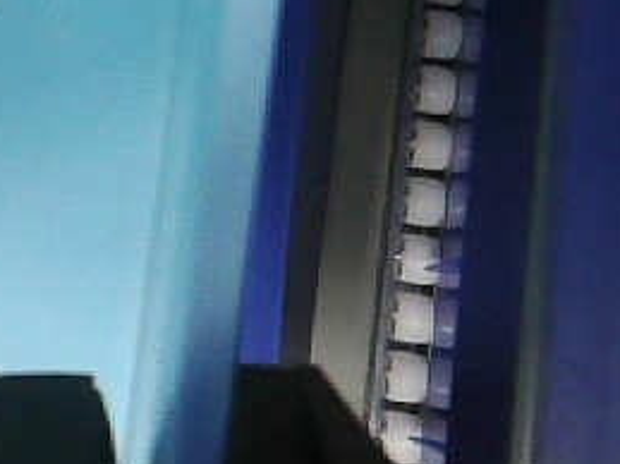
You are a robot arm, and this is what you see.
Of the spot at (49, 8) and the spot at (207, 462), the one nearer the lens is the spot at (207, 462).
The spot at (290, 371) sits 113mm from the camera.
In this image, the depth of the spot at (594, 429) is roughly 199mm.
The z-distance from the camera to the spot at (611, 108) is 203mm.
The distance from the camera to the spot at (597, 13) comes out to 205mm.
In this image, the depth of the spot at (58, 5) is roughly 209mm.
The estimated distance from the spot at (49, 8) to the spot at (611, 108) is 98mm.
